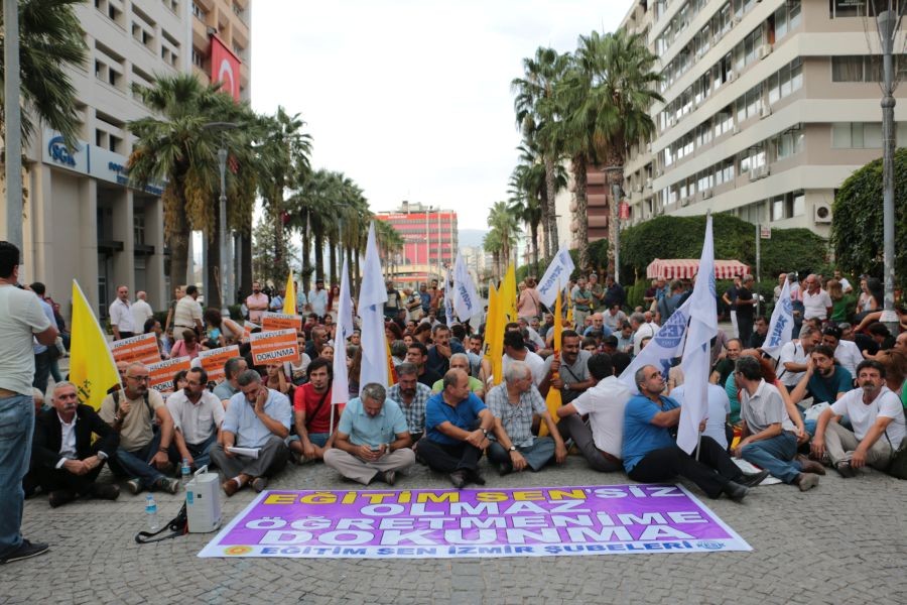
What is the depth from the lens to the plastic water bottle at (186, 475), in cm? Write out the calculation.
Opposite edges: (184, 459), (186, 487)
Actual size across the view ≈ 29.9 cm
Size in pixels = √((186 − 184)² + (487 − 459)²) = 28 px
Focal length ≈ 750 px
Distance = focal length × actual size ÷ size in pixels = 750 × 29.9 ÷ 28 = 800.9 cm
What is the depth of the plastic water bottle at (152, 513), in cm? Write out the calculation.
Opposite edges: (149, 493), (153, 532)
Actual size across the view ≈ 35.0 cm
Size in pixels = √((153 − 149)² + (532 − 493)²) = 39 px
Distance = focal length × actual size ÷ size in pixels = 750 × 35.0 ÷ 39 = 673.1 cm
